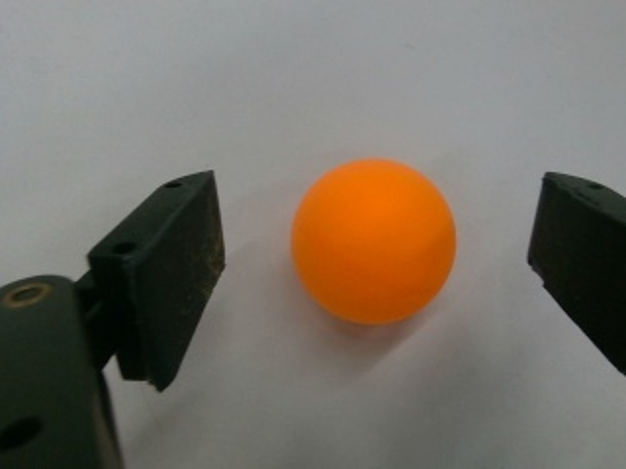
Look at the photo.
Give a pixel on an orange ball, and its distance along the optical axis in centimeters. Not visible? Then just say 'null'.
(x=372, y=241), 8.9 cm
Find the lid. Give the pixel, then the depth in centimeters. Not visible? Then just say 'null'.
null
ok so the surface at (x=77, y=104) and the surface at (x=403, y=325), which one is further away from the camera in this shot
surface at (x=77, y=104)
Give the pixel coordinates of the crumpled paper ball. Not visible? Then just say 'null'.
null
Now determine: the surface at (x=519, y=57) or the surface at (x=245, y=182), which is farther from the camera?
surface at (x=519, y=57)
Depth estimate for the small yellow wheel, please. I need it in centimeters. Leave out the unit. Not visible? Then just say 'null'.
null
